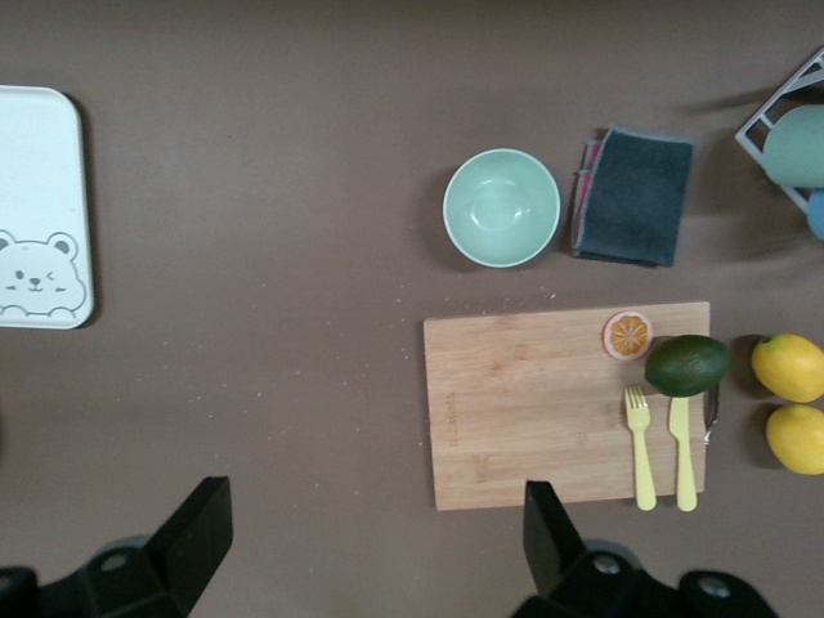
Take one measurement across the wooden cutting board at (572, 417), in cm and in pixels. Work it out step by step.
Real size ≈ 23.5 cm
Edge pixels: (565, 310), (578, 500)
Size in the image = √((578 − 565)² + (500 − 310)²) = 190 px
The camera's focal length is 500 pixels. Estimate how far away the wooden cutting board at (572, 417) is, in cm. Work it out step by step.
Depth = focal length × real size ÷ size in the image = 500 × 23.5 ÷ 190 = 61.8 cm
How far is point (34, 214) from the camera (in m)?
0.562
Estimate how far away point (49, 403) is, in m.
0.603
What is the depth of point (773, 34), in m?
0.529
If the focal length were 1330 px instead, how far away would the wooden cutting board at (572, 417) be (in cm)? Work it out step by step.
Depth = focal length × real size ÷ size in the image = 1330 × 23.5 ÷ 190 = 164.5 cm
